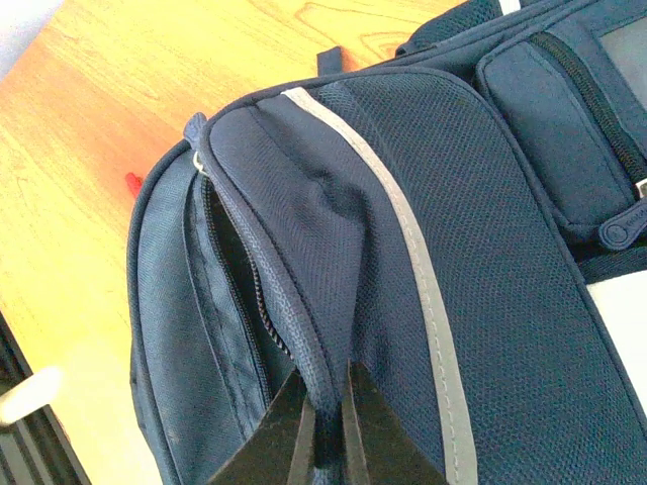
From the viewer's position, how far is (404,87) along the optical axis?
0.606ft

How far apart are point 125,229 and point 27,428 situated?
23.6 cm

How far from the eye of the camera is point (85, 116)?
0.528 metres

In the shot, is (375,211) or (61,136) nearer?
(375,211)

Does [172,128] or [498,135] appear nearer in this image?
[498,135]

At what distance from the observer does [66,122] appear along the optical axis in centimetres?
54.0

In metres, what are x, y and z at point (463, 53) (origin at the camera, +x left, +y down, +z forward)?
(-0.075, -0.101, 0.211)

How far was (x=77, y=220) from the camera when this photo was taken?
47.9cm

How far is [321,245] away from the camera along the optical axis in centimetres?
10.6

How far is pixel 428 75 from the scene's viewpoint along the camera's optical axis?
193mm

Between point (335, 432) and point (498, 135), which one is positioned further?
point (498, 135)

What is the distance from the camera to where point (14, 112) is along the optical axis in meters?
0.594

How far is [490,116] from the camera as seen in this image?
0.643 ft

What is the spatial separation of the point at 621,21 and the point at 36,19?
79.4cm

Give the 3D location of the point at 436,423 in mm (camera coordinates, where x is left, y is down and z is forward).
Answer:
(-32, 52, 113)

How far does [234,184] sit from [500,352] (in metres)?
0.123

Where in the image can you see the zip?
(265,303)

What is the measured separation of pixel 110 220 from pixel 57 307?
0.117m
